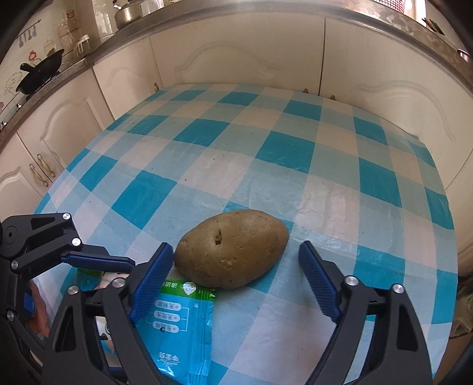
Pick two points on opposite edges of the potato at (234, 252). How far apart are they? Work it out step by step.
Real size: about 4.8 cm
Edge pixels: (214, 215), (250, 282)
Size in the image = sqrt((250 - 214)^2 + (282 - 215)^2) = 76 px
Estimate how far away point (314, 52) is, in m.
0.216
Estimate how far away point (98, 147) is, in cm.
23.6
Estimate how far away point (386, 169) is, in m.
0.161
